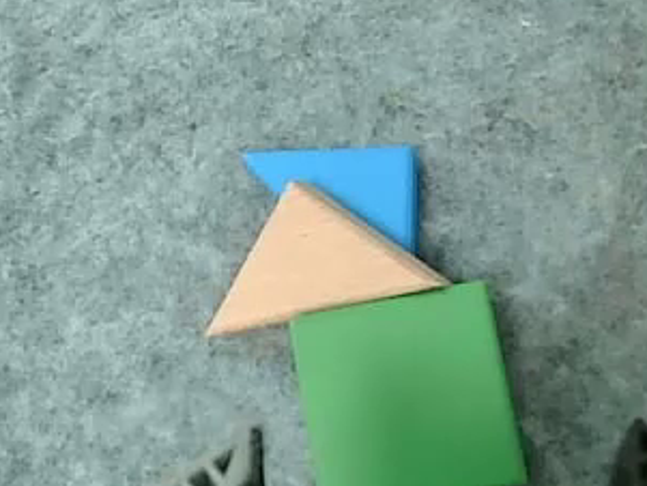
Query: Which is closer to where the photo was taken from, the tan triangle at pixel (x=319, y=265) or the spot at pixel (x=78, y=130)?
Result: The tan triangle at pixel (x=319, y=265)
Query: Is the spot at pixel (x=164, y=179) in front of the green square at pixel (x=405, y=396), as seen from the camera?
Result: No
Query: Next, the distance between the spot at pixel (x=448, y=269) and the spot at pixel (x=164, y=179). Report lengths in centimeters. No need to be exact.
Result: 6 cm
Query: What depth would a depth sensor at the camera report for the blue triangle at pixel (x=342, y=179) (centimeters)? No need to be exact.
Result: 17 cm
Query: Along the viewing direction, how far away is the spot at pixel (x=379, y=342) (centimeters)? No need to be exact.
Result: 15 cm
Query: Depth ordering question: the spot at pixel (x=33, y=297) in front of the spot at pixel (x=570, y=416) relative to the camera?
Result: No
